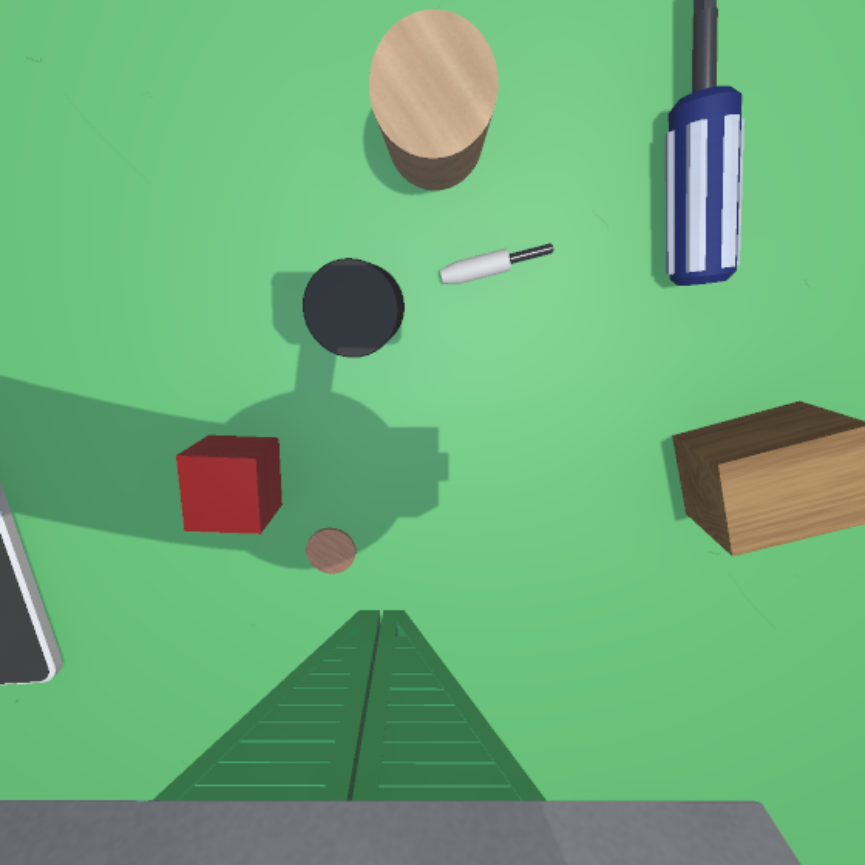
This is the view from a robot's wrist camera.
Prompt: In 3D, how far are the fingertips from the block at (230, 484) (centimetres)? A rough figure will do.
Response: About 13 cm.

Prompt: For the tool to point directly at the screwdriver at (705, 167), does it move up or down in the camera picture?
Response: Direction: up.

Prompt: how to center the jaws on the cylinder at (352, 308)? left or right, up or down, how much
[centimetres] A rough figure will do.
Response: Shift it 2 cm left and 6 cm up.

Prompt: Robot, how far are your fingertips from the coin at (331, 550) (centimetres)? A rough figure will do.
Response: My estimate: 15 cm.

Prompt: In this wrist-cam shot, is the plug at (488, 264) on the left or the right side of the fingers?
Response: Easy: right.

Prompt: Which is the closer one to the gripper tips, the cylinder at (433, 96) or the block at (774, 476)?
Response: Looks like the cylinder.

